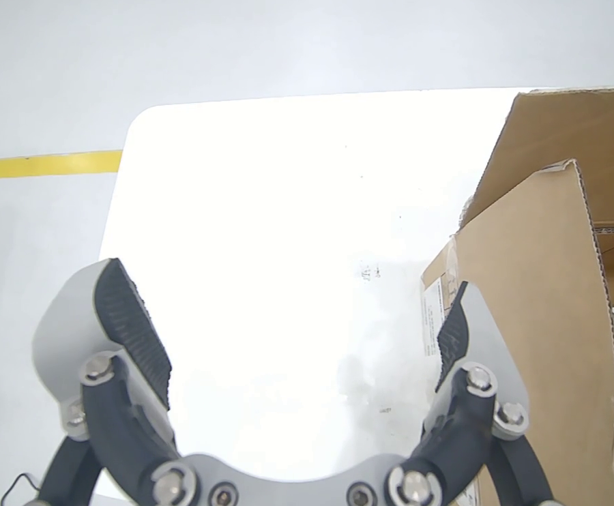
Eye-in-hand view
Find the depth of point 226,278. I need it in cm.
45.1 centimeters
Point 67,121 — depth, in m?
1.403 meters
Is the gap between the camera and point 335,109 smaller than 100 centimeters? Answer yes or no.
yes
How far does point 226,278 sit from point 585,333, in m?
0.390 meters
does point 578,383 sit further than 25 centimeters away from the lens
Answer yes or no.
no
